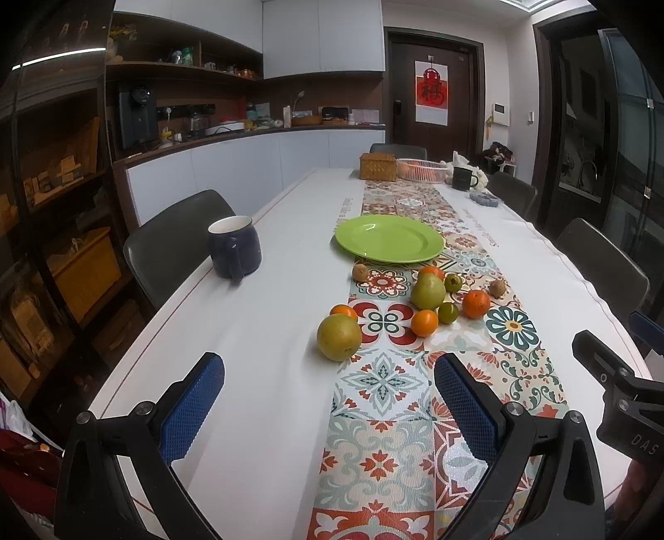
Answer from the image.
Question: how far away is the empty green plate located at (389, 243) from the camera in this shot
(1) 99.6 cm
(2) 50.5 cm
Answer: 2

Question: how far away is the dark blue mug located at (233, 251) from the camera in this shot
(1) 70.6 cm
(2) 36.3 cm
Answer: 2

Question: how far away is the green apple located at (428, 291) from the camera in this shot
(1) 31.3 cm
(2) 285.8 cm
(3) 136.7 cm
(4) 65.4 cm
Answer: 1

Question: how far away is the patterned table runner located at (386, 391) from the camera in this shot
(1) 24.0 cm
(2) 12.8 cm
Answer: 1

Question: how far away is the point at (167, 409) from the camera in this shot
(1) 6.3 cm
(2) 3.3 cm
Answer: 1

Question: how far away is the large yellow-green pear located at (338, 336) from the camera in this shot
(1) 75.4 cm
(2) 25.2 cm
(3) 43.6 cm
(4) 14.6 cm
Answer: 2

